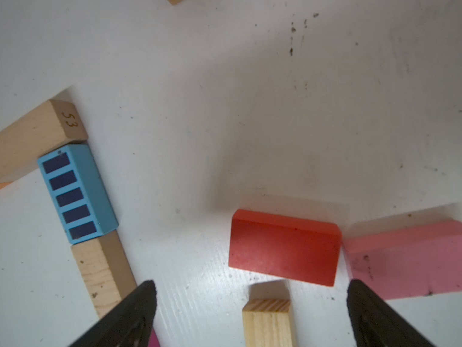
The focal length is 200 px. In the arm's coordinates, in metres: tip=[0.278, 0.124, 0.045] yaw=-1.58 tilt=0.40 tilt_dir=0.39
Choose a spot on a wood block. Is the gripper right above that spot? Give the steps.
Wood block: pixel (267, 309)
Spot straight below the gripper: (256, 265)
Error right in the image: about 0.006 m
Error up in the image: about -0.031 m
Image right, in the arm's axes = (cos(yaw), sin(yaw)) = (cos(-1.58), sin(-1.58)) = (-0.009, -1.000)
Image up, in the arm's axes = (-sin(yaw), cos(yaw)) = (1.000, -0.009)
Move = error right * image right + error up * image up = 0.006 * (-0.009, -1.000) + (-0.031) * (1.000, -0.009) = (-0.031, -0.006) m
New position = tip + move = (0.278, 0.124) + (-0.031, -0.006) = (0.247, 0.118) m
Length of the move = sqrt((-0.031)^2 + (-0.006)^2) = 0.032 m
Lined up (within 0.02 m)? 0.032 >= 0.02, so no
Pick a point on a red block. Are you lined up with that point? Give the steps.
Red block: pixel (284, 248)
Spot straight below the gripper: (256, 265)
Error right in the image: about 0.016 m
Error up in the image: about 0.011 m
Image right, in the arm's axes = (cos(yaw), sin(yaw)) = (cos(-1.58), sin(-1.58)) = (-0.009, -1.000)
Image up, in the arm's axes = (-sin(yaw), cos(yaw)) = (1.000, -0.009)
Move = error right * image right + error up * image up = 0.016 * (-0.009, -1.000) + 0.011 * (1.000, -0.009) = (0.011, -0.016) m
New position = tip + move = (0.278, 0.124) + (0.011, -0.016) = (0.289, 0.108) m
Length of the move = sqrt(0.011^2 + (-0.016)^2) = 0.019 m
Lined up (within 0.02 m)? 0.019 < 0.02, so yes
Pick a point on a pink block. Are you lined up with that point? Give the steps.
Pink block: pixel (415, 261)
Spot straight below the gripper: (256, 265)
Error right in the image: about 0.083 m
Error up in the image: about 0.011 m
Image right, in the arm's axes = (cos(yaw), sin(yaw)) = (cos(-1.58), sin(-1.58)) = (-0.009, -1.000)
Image up, in the arm's axes = (-sin(yaw), cos(yaw)) = (1.000, -0.009)
Move = error right * image right + error up * image up = 0.083 * (-0.009, -1.000) + 0.011 * (1.000, -0.009) = (0.010, -0.083) m
New position = tip + move = (0.278, 0.124) + (0.010, -0.083) = (0.288, 0.041) m
Length of the move = sqrt(0.010^2 + (-0.083)^2) = 0.084 m
Lined up (within 0.02 m)? 0.084 >= 0.02, so no
